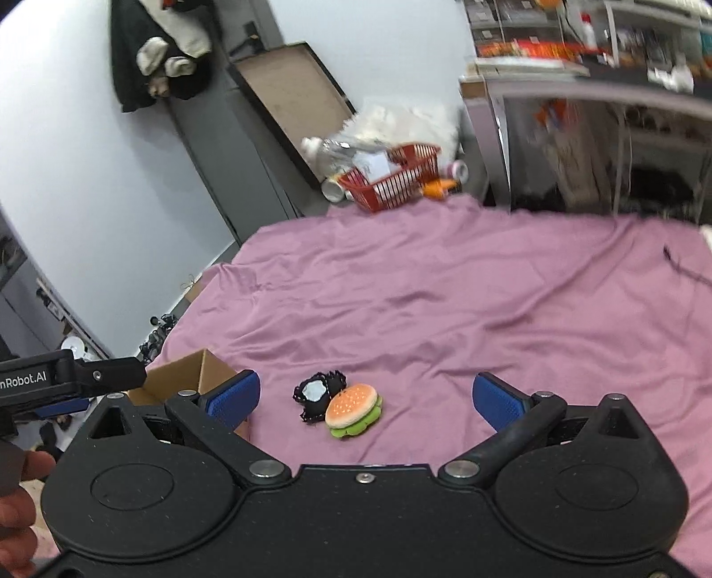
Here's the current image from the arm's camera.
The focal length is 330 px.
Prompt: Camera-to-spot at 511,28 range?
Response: About 50.9 centimetres.

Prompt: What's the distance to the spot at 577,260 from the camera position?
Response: About 37.6 centimetres.

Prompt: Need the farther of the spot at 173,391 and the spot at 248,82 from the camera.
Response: The spot at 248,82.

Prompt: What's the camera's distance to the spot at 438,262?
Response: About 45.4 centimetres.

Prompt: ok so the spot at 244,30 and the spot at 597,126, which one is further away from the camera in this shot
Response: The spot at 244,30.

